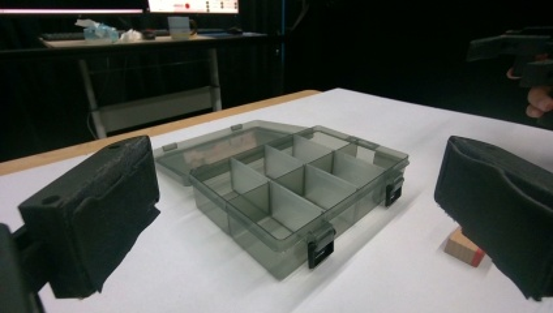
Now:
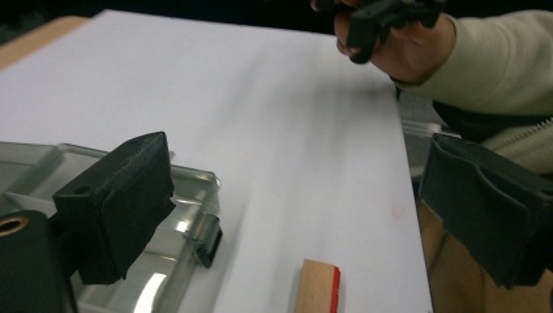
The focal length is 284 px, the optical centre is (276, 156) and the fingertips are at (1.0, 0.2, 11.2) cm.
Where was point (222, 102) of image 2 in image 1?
[409, 140]
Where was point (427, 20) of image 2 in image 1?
out of view
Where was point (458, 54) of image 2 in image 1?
out of view
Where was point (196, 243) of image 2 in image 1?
[388, 181]
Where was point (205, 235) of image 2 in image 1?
[394, 180]
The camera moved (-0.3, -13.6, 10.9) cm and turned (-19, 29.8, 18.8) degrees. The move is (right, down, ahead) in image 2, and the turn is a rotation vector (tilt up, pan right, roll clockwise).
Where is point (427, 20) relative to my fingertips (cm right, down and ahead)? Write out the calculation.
In image 1: out of view, so can't triangulate
Depth ≈ 19.9 cm
Right of the camera ≈ 10.7 cm
Down from the camera ≈ -9.7 cm
Offset = (right, down, depth) − fingertips = (10.7, -9.7, 19.9) − (1.0, 0.2, 11.2) = (9.7, -9.9, 8.7) cm
Would closing now pinch that exact spot? no
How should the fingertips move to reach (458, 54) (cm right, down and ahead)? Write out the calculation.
In image 1: out of view, so can't triangulate
Depth ≈ 26.8 cm
Right of the camera ≈ 17.3 cm
Down from the camera ≈ -9.8 cm
Offset = (right, down, depth) − fingertips = (17.3, -9.8, 26.8) − (1.0, 0.2, 11.2) = (16.3, -10.0, 15.6) cm
Would closing now pinch that exact spot? no
